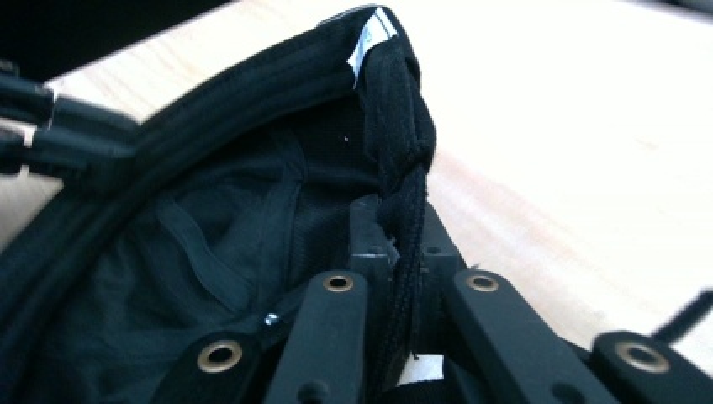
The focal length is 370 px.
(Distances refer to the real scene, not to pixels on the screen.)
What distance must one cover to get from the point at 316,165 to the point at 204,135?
61 mm

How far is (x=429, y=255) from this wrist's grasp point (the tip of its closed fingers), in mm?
31

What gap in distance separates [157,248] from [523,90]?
10.36 inches

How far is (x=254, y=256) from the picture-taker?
18.3 cm

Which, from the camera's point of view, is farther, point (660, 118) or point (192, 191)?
point (660, 118)

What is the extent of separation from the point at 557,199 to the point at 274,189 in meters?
0.16

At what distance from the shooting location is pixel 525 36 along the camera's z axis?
0.31 meters

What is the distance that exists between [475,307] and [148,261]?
0.581 ft

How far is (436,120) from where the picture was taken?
254 millimetres

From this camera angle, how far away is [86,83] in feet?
1.04

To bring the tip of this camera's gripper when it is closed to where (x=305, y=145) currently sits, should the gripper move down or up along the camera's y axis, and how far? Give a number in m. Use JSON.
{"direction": "up", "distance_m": 0.039}

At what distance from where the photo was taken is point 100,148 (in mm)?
167

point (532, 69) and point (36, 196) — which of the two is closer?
point (36, 196)

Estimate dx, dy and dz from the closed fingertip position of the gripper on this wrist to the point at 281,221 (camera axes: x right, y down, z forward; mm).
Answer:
(-47, 1, 78)

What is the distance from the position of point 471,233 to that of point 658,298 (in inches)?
3.45

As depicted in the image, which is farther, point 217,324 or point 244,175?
point 244,175

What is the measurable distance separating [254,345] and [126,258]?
165 millimetres

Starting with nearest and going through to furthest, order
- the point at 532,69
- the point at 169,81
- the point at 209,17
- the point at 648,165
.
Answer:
the point at 648,165
the point at 532,69
the point at 169,81
the point at 209,17

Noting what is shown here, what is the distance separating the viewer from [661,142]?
0.23 meters

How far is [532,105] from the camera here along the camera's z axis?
0.26 m

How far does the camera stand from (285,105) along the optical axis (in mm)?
182

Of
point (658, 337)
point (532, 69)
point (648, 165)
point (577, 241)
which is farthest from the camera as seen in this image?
point (532, 69)

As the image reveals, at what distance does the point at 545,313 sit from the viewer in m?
0.17

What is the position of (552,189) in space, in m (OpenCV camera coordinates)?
(0.114, -0.008, 0.210)

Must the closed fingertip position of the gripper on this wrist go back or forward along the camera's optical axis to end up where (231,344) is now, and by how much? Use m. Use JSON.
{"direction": "back", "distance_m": 0.052}

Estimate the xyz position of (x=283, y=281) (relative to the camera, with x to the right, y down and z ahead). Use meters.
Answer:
(-0.034, 0.038, 0.176)

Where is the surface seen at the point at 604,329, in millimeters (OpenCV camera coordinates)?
(111, 56, 161)
